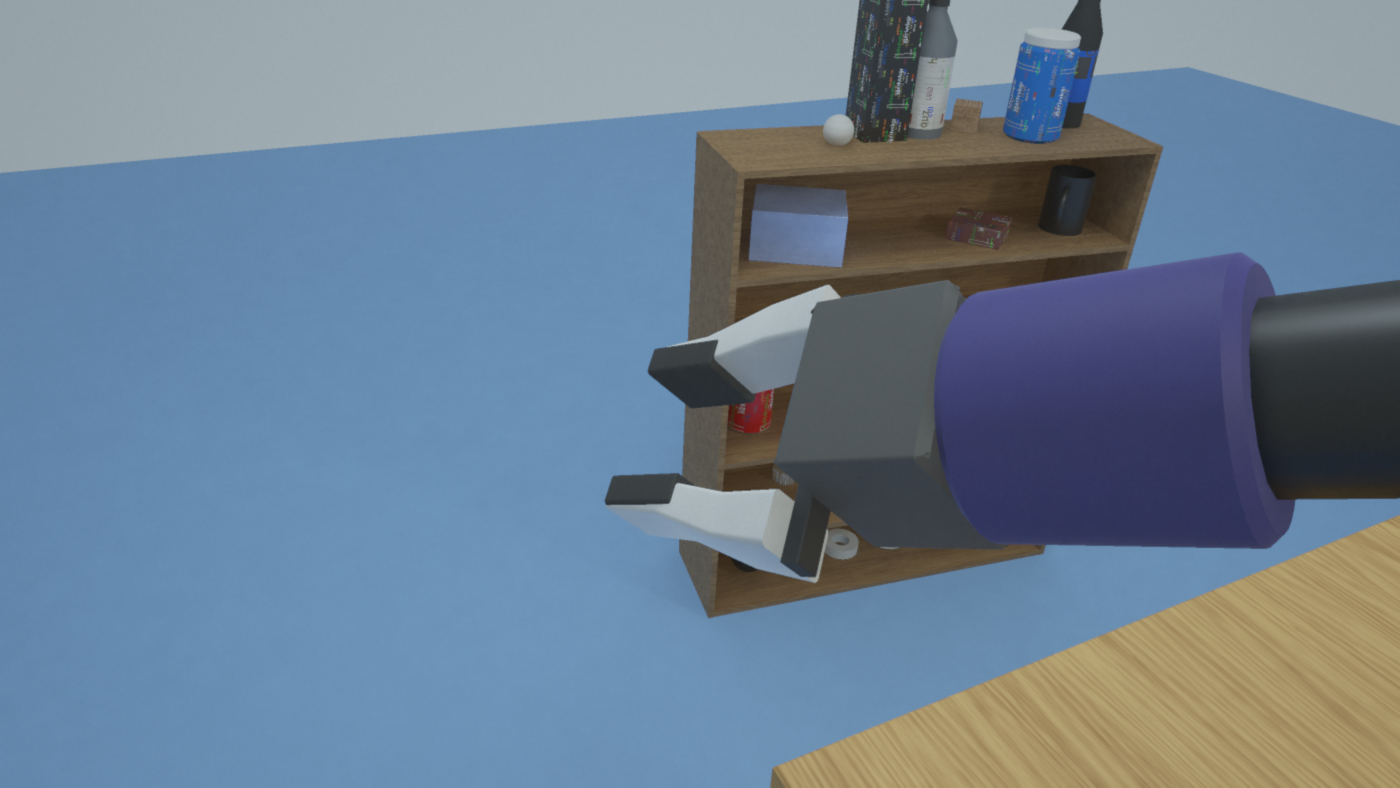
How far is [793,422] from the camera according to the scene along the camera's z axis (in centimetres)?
25.8

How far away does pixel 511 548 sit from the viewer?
70.57 inches

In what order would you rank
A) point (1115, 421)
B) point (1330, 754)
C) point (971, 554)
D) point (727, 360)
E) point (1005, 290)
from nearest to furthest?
point (1115, 421)
point (1005, 290)
point (727, 360)
point (1330, 754)
point (971, 554)

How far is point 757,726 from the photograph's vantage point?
57.89 inches

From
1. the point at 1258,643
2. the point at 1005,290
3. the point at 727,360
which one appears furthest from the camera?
the point at 1258,643

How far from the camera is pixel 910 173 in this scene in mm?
1541

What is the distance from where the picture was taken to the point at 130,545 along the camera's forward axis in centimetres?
175.4

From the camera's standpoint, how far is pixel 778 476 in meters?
1.72

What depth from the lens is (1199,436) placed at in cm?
19.4

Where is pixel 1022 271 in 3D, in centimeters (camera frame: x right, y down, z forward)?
(56.7, -21.6, 171.1)

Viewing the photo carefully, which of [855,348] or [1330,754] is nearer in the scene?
[855,348]

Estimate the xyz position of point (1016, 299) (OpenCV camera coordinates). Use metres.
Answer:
(0.076, -0.023, 0.233)

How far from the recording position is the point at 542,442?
209.1cm

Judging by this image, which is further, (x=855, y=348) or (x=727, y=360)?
(x=727, y=360)

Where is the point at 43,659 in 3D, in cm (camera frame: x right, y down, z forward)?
(-102.7, 41.5, 152.1)

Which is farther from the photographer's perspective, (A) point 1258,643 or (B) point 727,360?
(A) point 1258,643

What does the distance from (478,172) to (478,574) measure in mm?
2189

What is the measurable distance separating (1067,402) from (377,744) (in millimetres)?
1416

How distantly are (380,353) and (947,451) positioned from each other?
2.32 metres

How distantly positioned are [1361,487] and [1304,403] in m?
0.02

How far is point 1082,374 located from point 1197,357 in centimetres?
2.3

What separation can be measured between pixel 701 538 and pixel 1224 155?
4.59 meters

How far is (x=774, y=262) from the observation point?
4.585 ft
